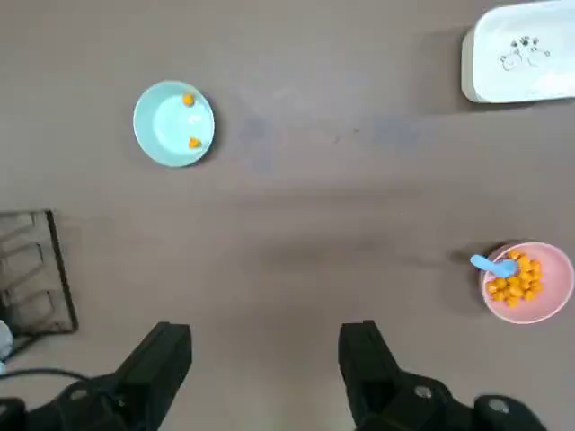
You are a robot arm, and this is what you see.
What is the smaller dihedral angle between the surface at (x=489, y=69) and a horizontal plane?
3 deg.
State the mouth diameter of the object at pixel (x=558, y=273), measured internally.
5 inches.
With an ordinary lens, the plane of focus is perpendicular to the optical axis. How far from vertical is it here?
78 deg.
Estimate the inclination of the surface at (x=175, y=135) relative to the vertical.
88 deg.
